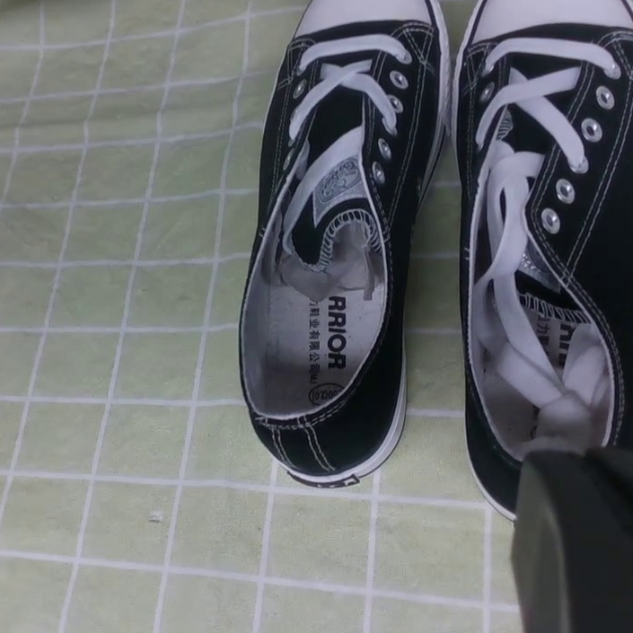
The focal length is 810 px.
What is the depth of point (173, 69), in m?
0.497
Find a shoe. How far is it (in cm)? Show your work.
Pixel: (356, 118)
Opposite edges: (258, 221), (409, 242)
Size in the image = sqrt((409 - 258)**2 + (242 - 221)**2) = 152 px
True size ~ 6.4 cm
Distance from the camera = focal length * true size / size in the image = 810 * 6.4 / 152 = 34.1 cm
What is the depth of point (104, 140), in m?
0.493
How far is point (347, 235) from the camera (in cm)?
33.5
